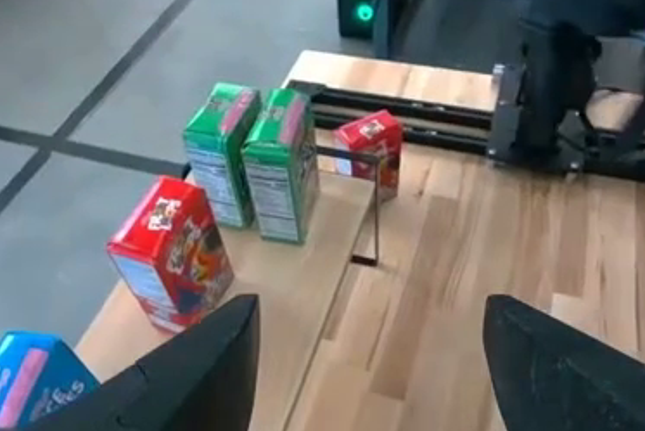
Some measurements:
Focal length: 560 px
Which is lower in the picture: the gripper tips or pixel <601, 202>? The gripper tips are lower in the picture.
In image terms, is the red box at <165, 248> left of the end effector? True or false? true
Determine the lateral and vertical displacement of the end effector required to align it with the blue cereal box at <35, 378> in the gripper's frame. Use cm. Aligning the claw with the blue cereal box at <35, 378> in the tool frame takes 18.4 cm to the left and 14.2 cm down.
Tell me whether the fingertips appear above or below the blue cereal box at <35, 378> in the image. In the image, the fingertips are above the blue cereal box at <35, 378>.
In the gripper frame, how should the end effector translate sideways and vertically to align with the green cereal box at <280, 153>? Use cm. Shift 4.8 cm to the left and 4.1 cm down.
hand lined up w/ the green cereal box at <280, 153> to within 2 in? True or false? false
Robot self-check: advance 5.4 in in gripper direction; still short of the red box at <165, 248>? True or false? true
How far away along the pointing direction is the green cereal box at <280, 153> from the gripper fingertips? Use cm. 33.2 cm.
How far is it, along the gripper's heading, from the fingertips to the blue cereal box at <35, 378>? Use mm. Roughly 180 mm ahead of the tips.
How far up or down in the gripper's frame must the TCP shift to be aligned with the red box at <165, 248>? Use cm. The TCP, moving up or down in the tool frame to center on the red box at <165, 248>, needs to go 9.3 cm down.
